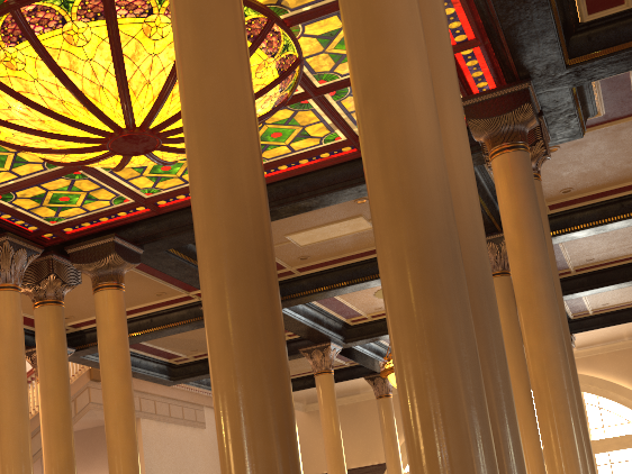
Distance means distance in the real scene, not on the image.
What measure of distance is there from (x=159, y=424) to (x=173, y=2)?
1884 centimetres

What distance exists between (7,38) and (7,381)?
4324 millimetres

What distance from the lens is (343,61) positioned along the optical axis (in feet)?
28.8

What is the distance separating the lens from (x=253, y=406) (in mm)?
4056

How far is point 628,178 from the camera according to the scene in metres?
12.8

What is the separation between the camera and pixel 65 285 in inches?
454

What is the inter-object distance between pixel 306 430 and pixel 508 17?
67.0 ft

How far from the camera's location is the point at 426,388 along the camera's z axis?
12.5ft

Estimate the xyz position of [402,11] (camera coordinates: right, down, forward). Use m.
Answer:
(0.36, -0.95, 4.34)

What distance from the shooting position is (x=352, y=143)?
10.3 metres

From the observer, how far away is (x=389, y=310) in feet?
13.2

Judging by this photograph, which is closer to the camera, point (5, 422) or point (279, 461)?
point (279, 461)

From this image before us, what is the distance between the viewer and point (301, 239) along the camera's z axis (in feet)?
43.3

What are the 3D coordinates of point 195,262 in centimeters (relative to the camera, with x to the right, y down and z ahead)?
(-155, 34, 1266)

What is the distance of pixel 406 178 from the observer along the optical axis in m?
4.08

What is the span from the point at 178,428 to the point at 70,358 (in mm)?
7543

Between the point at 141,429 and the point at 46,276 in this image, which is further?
the point at 141,429

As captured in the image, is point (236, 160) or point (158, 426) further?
point (158, 426)

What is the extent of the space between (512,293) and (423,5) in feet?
27.3

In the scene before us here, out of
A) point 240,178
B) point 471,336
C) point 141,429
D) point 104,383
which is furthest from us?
point 141,429

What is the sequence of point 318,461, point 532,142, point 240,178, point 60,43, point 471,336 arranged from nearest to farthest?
point 471,336 < point 240,178 < point 60,43 < point 532,142 < point 318,461

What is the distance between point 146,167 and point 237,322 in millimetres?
6332

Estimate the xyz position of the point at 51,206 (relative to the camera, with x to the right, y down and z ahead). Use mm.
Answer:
(-2911, -329, 10813)
